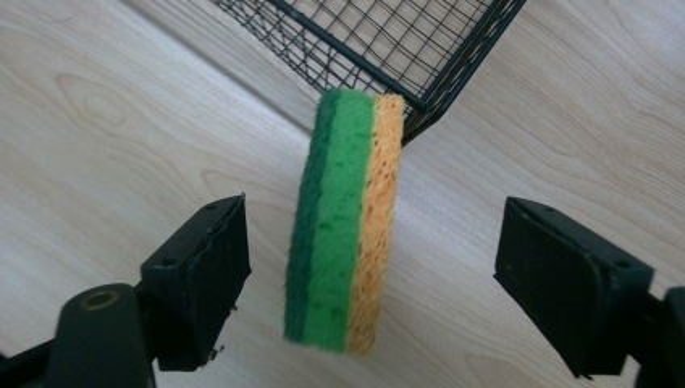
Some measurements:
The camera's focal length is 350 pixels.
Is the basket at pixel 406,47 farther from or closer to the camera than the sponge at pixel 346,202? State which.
farther

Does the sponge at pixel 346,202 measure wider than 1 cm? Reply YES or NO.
YES

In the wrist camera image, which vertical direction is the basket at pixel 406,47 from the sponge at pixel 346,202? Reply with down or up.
up

